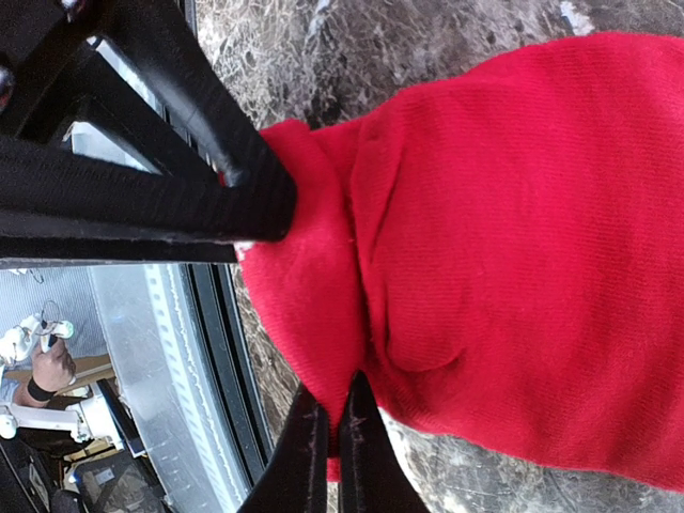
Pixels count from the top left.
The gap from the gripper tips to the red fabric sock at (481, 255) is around 0.044 m.
